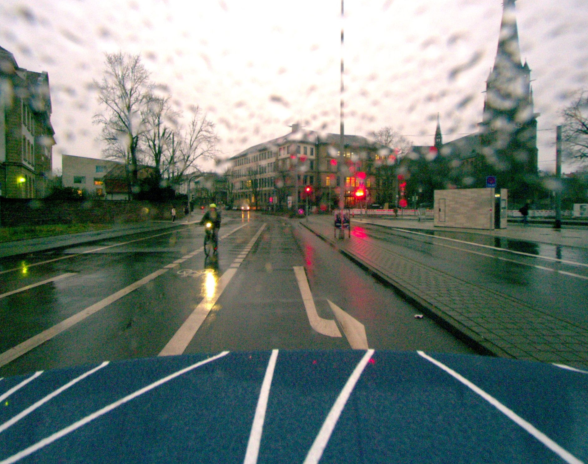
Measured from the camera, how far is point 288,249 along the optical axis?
36.9 ft

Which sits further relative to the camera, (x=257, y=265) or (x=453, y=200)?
(x=453, y=200)

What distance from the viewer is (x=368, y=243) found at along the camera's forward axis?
12.5 m

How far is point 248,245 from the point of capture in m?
12.4

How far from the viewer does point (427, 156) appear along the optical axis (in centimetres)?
7082

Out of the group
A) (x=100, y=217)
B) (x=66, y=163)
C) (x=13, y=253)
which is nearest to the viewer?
(x=13, y=253)

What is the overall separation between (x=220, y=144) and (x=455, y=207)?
26.8 metres

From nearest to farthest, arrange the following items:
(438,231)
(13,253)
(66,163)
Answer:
(13,253) < (438,231) < (66,163)

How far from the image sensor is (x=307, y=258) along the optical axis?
30.1 feet

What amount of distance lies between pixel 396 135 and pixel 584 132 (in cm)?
3046

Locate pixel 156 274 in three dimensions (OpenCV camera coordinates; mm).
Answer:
(-3590, 1088, 7226)

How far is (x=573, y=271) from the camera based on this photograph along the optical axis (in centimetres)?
804

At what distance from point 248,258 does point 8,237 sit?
13.2 meters

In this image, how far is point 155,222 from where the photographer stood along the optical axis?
28.3 meters

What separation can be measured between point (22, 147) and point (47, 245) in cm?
2803

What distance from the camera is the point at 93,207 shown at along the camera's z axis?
25.1m

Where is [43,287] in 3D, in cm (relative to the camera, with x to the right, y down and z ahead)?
(-560, 124, 608)

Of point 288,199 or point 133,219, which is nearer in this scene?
point 133,219

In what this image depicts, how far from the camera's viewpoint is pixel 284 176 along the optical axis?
7199cm

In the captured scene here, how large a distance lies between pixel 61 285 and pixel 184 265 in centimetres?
290

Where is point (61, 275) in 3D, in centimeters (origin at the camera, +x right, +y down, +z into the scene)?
(-621, 116, 726)

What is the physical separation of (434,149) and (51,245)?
77.1 metres

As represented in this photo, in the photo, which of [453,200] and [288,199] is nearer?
[453,200]
